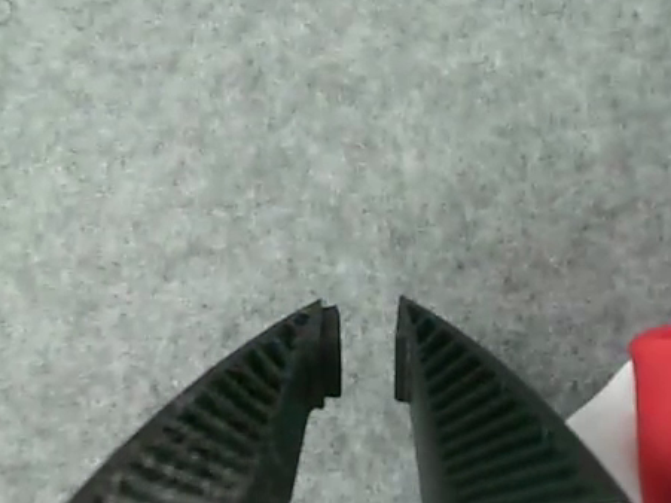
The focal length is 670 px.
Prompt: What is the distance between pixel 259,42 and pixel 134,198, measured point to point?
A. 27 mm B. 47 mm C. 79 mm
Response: B

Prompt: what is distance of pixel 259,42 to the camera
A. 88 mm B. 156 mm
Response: B

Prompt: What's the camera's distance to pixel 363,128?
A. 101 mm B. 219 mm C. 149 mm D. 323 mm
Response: C

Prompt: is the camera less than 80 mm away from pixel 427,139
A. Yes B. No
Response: B

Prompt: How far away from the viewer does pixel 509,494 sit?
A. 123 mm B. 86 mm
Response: B

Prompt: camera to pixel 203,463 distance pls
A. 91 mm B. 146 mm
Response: A

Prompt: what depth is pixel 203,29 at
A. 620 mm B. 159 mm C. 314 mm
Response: B

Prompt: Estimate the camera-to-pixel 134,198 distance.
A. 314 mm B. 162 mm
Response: B

